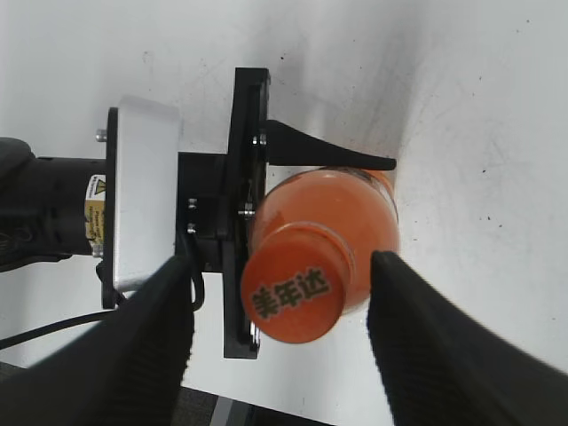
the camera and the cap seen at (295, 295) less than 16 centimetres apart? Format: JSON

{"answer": true}

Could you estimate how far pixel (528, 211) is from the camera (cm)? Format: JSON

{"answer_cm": 31.9}

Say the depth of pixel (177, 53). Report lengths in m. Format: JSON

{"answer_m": 0.367}

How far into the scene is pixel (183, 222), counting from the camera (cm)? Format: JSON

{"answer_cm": 21.5}

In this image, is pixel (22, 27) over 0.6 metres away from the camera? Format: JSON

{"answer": false}

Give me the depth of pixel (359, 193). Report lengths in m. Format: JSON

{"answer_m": 0.166}

